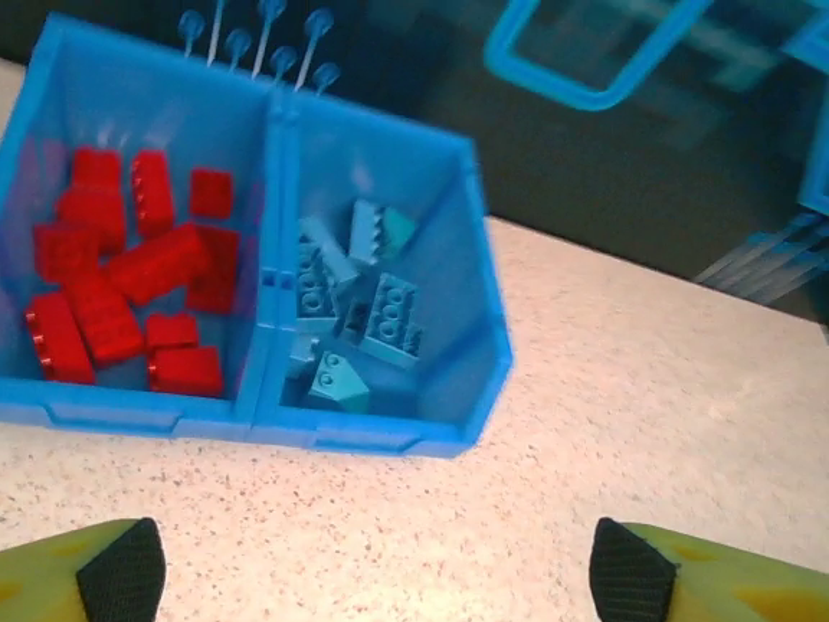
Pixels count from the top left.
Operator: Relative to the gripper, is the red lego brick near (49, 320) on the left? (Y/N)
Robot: Y
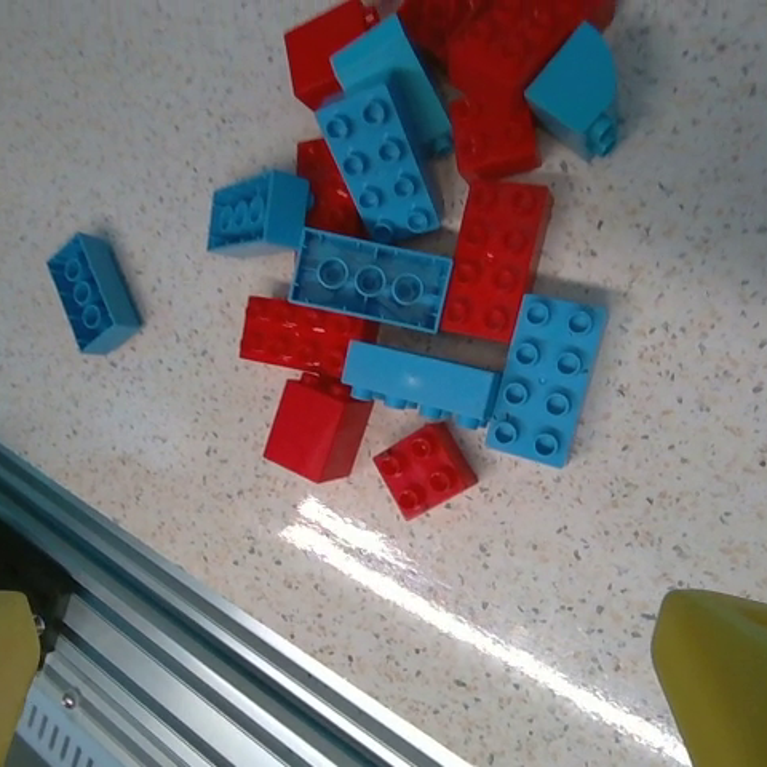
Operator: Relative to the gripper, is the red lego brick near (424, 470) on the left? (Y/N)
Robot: N
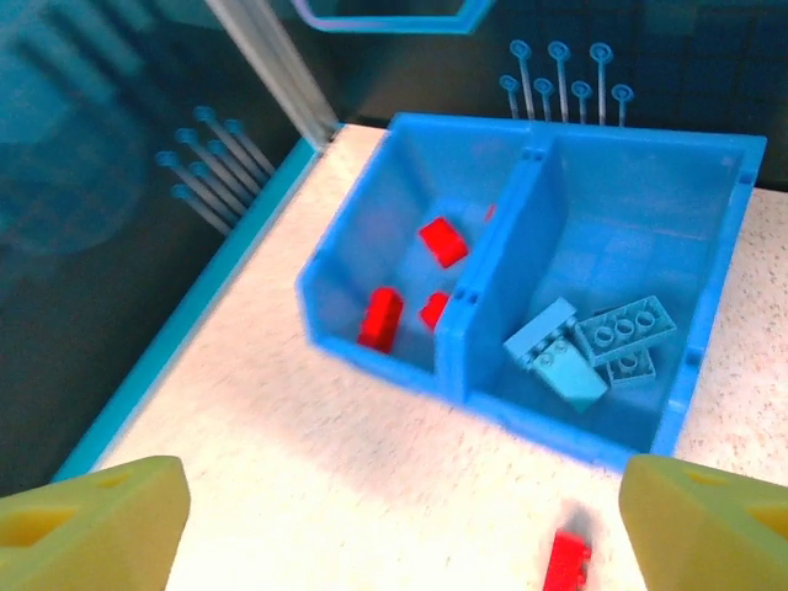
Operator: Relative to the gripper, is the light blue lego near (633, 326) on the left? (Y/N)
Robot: N
